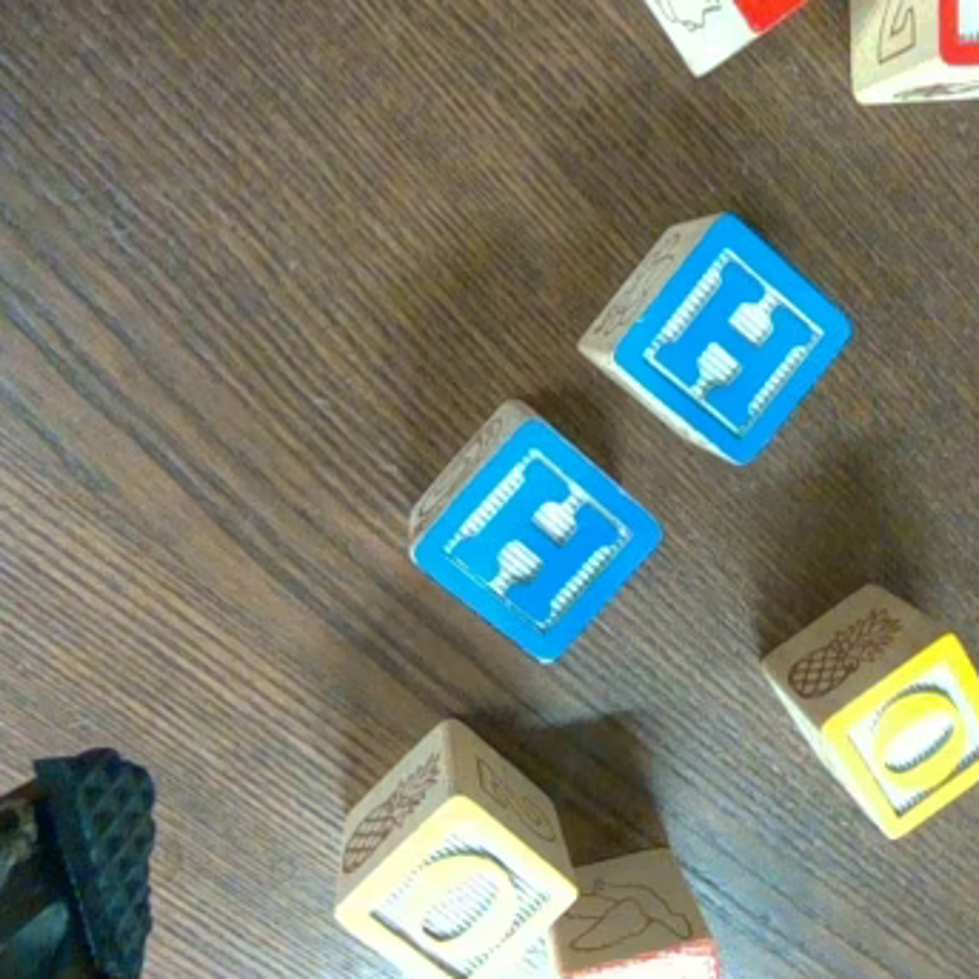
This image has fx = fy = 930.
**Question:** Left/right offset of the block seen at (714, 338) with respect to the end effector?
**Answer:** 1.8 centimeters to the right

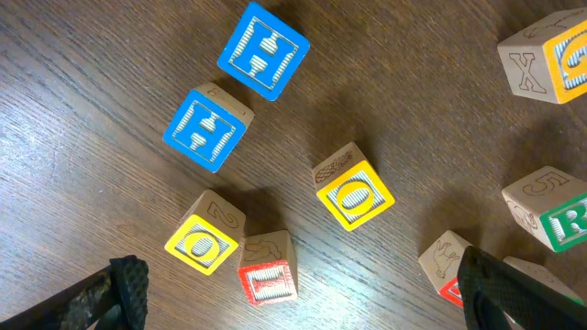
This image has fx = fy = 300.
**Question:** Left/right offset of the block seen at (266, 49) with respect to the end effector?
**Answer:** 1.1 centimeters to the left

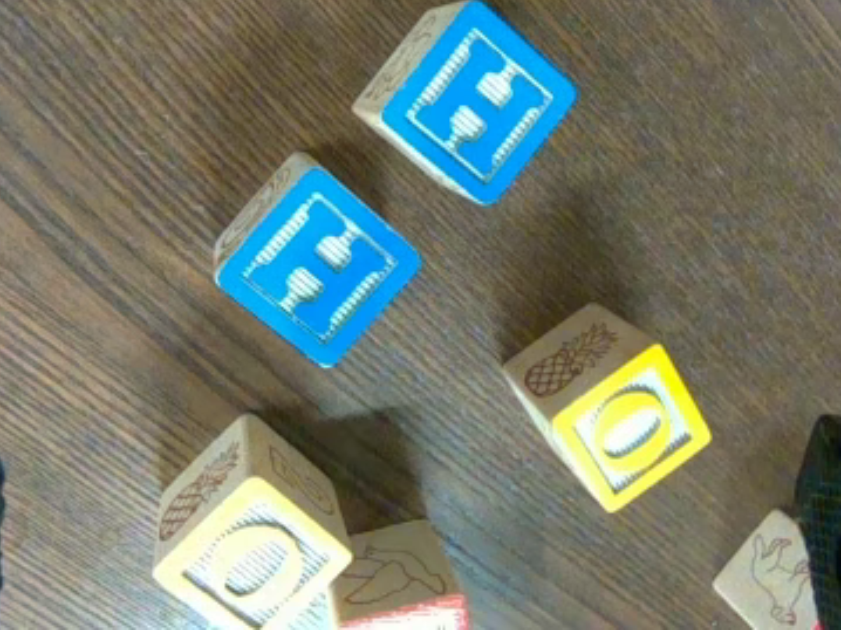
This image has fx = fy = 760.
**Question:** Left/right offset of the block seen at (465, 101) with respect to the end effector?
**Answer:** 1.8 centimeters to the right

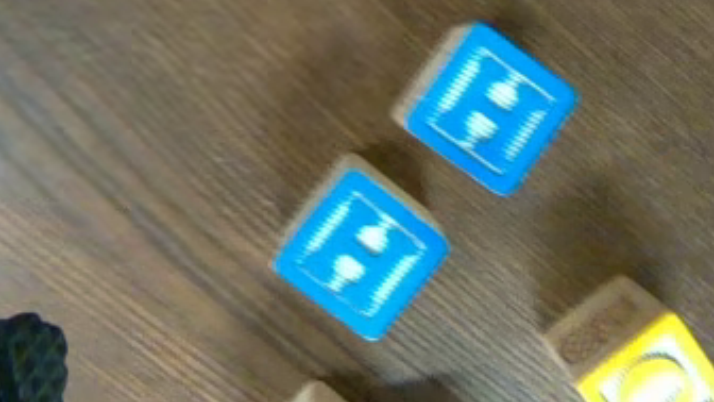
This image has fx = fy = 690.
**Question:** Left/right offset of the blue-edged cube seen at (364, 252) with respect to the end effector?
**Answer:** 0.9 centimeters to the left

